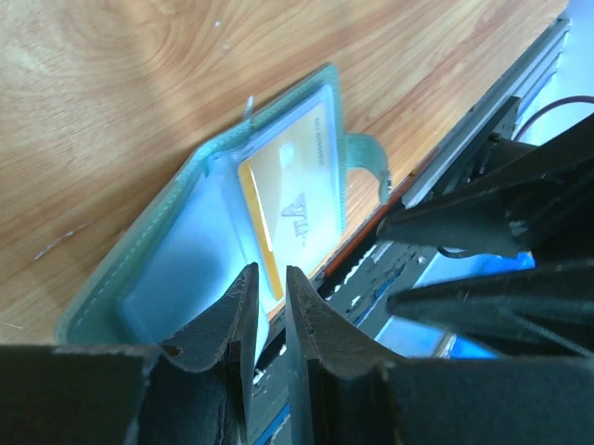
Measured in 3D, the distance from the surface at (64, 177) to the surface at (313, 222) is 11.8 centimetres.
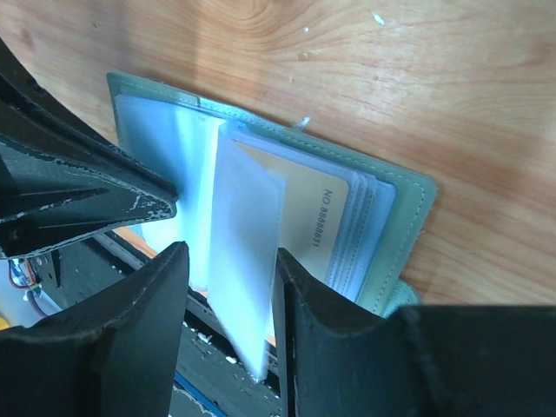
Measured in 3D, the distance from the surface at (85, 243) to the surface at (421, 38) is 28.5 centimetres.
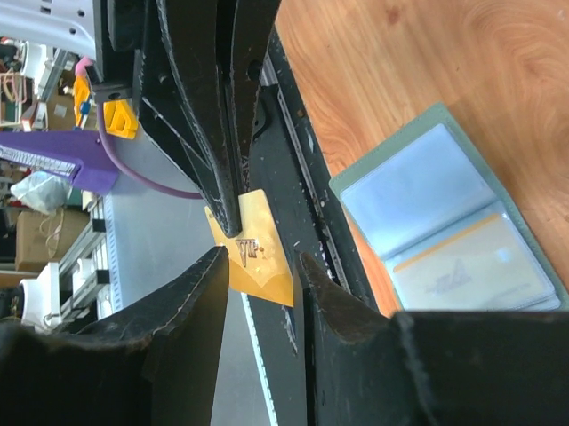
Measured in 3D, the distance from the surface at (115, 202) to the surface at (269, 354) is 50.4 centimetres.
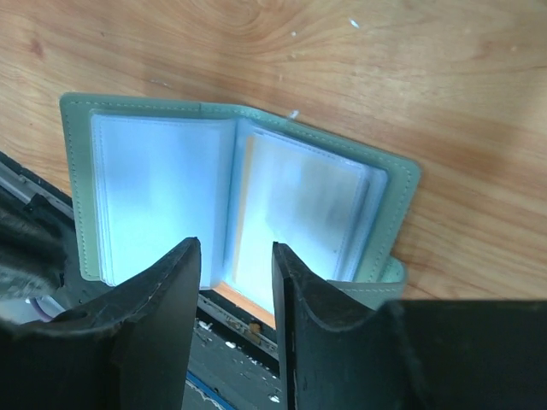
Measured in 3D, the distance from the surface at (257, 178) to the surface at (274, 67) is 4.8 centimetres.
